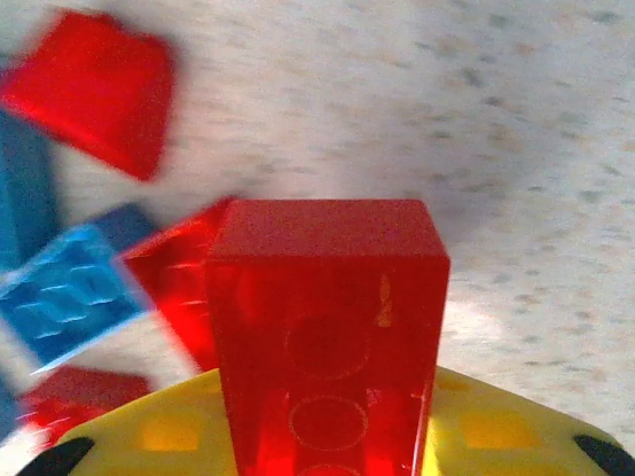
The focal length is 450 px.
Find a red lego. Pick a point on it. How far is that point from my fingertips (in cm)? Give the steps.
Where the fingertips would meet: pixel (330, 388), depth ≈ 9.3 cm
Red lego: pixel (328, 288), depth ≈ 5.8 cm
Ahead = object depth - fingertip depth = 5.8 - 9.3 = -3.5 cm
Right of the fingertips ≈ -0.1 cm
Down from the fingertips ≈ -2.6 cm
Distance = √(ahead² + right² + down²) = √((-3.5)² + (-0.1)² + (-2.6)²) = 4.4 cm
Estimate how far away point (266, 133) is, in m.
0.124
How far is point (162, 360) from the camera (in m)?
0.172
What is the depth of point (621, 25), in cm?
9.1
